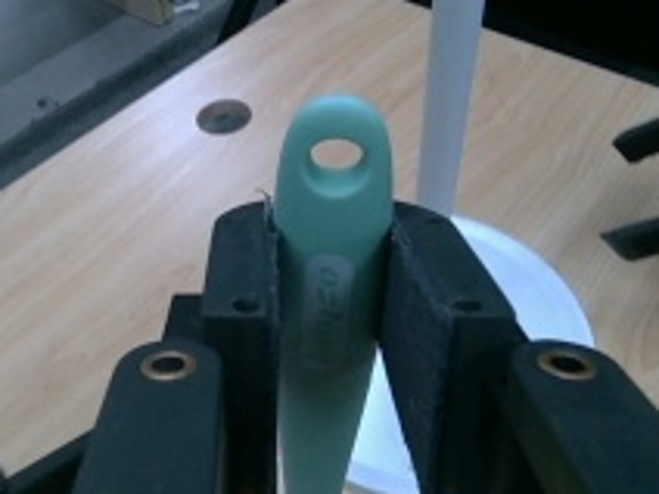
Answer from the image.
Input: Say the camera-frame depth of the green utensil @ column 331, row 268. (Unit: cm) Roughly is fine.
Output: around 10 centimetres
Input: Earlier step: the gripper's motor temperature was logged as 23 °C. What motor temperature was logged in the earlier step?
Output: The logged motor temperature was 23 °C.
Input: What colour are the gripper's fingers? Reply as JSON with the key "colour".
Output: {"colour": "black"}
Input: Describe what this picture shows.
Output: A dark two-fingered gripper holds a green handle with a hole at its end, above a wood-grain surface with a round white object and an upright pale pole.
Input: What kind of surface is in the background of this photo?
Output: It is a light surface with a wood-grain look.
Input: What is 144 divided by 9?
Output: It is 16.
